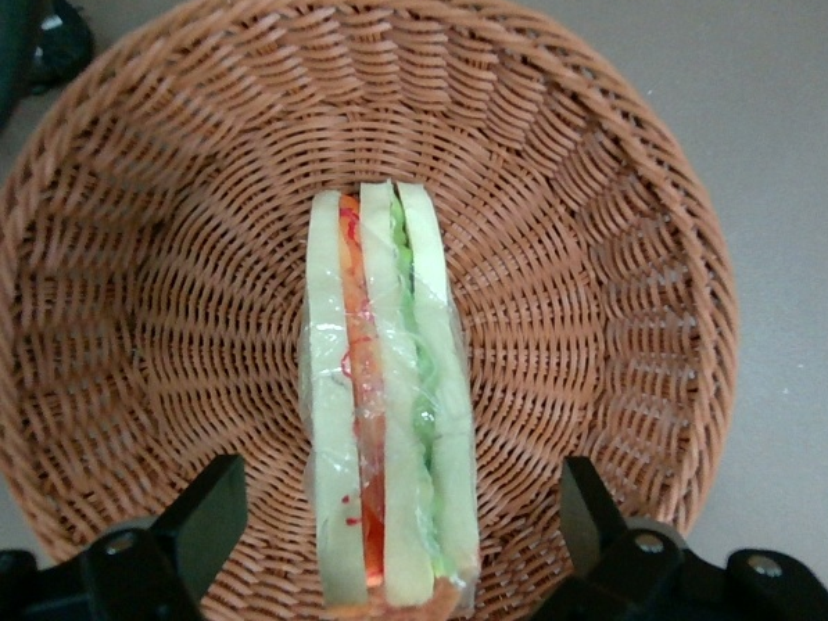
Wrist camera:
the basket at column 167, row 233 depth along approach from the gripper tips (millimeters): 93
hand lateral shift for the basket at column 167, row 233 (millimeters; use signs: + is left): 115
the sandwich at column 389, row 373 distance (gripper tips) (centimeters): 2.9
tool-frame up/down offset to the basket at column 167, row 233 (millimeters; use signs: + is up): 66
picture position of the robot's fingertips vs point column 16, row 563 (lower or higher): higher
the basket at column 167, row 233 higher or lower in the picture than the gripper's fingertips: higher
